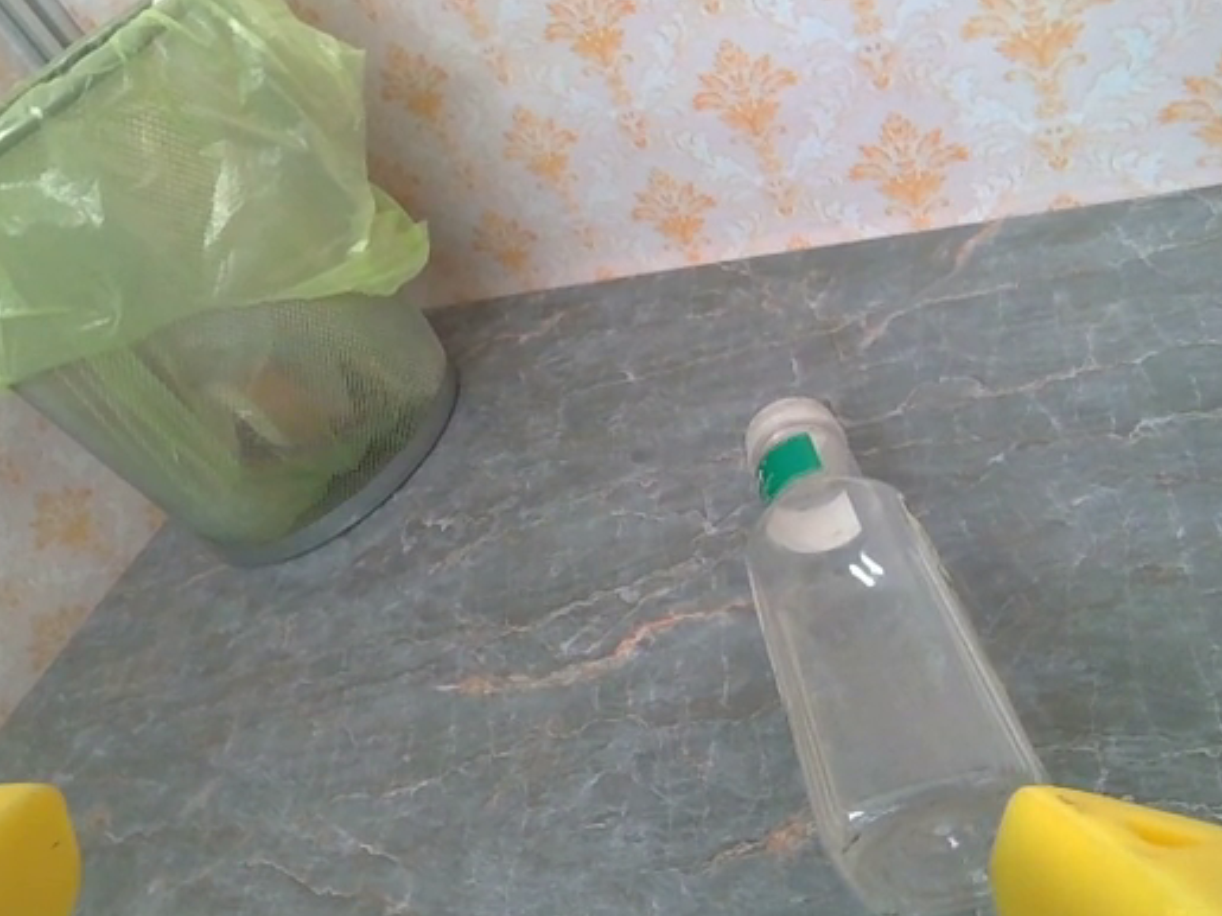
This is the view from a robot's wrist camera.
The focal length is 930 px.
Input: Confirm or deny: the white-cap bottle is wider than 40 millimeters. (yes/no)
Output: yes
